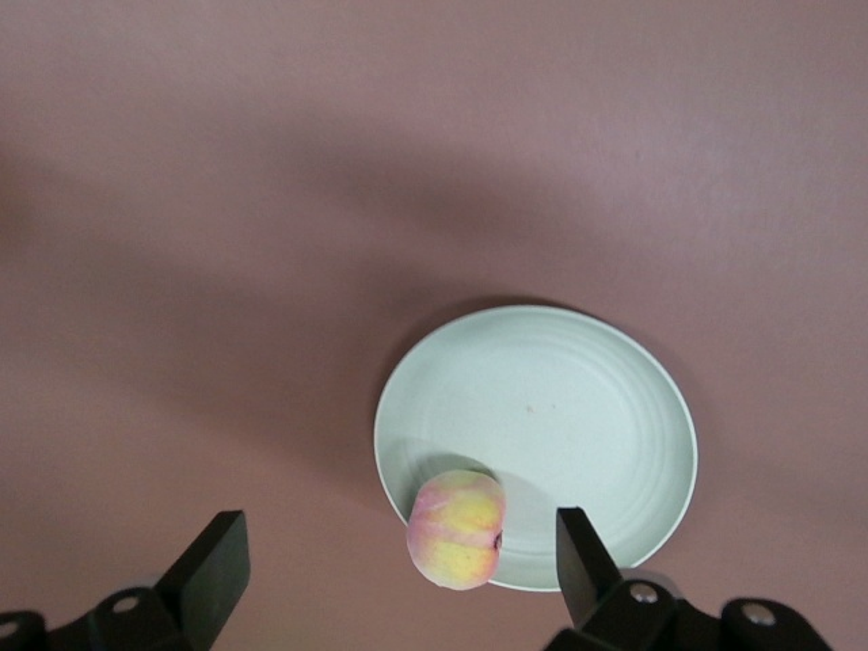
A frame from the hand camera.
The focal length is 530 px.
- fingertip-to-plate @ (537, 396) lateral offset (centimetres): right by 8.4
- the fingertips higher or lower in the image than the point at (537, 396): lower
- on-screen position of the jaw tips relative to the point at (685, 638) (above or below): above
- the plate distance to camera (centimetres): 37.3
